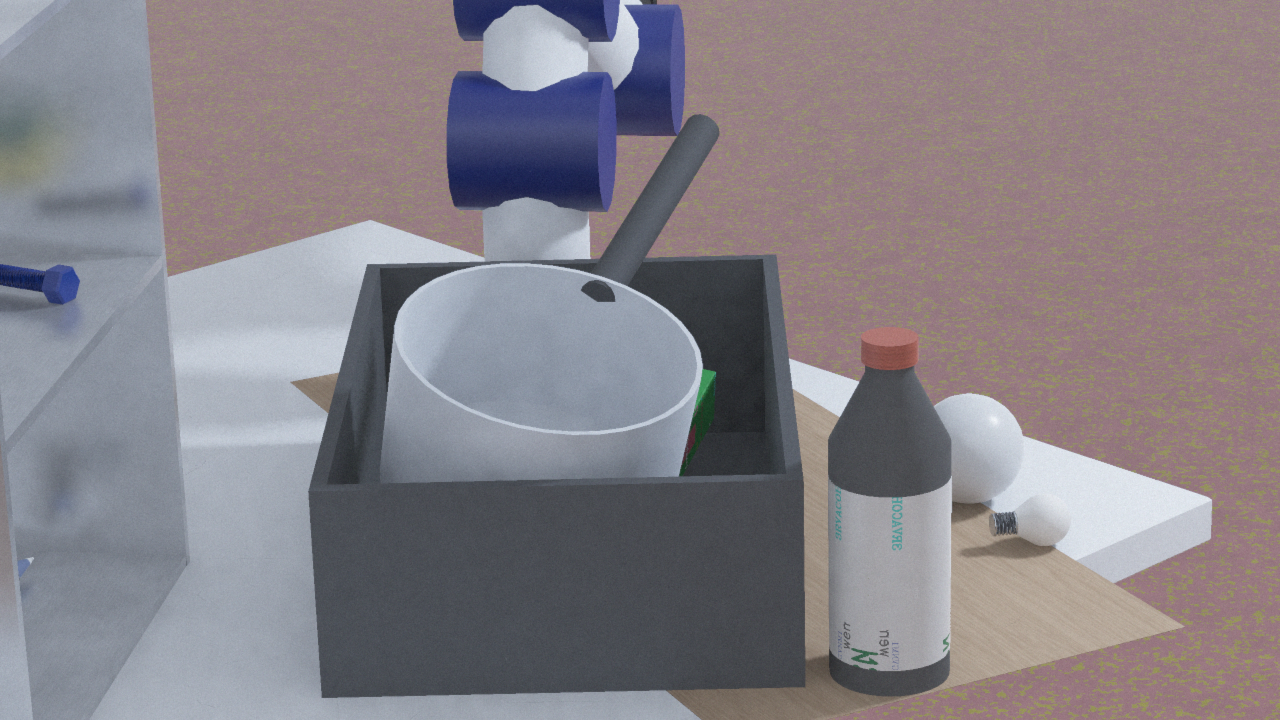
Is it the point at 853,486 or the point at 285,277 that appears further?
the point at 285,277

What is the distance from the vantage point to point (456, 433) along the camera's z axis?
1.715 m

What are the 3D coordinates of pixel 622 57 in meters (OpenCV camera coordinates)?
(-0.012, -0.204, 2.179)

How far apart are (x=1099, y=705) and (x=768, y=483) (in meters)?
2.058

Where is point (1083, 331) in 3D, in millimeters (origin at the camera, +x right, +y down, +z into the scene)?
(666, -43, 4865)

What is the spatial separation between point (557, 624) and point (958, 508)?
0.341 meters

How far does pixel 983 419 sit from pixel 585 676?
0.338 meters

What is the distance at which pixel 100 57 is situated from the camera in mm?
1811

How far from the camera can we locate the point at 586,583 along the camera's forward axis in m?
1.717

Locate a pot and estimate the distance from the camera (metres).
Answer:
[549, 361], 1.870 metres

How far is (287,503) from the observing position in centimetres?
200.1

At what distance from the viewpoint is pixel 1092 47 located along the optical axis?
21.128 feet

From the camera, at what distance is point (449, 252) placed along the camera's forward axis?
8.085 ft

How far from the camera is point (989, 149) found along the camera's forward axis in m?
5.785

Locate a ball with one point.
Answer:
(981,446)

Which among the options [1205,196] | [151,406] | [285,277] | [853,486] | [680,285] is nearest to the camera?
[853,486]

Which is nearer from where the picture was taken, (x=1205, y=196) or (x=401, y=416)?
(x=401, y=416)

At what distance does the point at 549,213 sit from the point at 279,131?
399.2 cm

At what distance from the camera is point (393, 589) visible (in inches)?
67.65
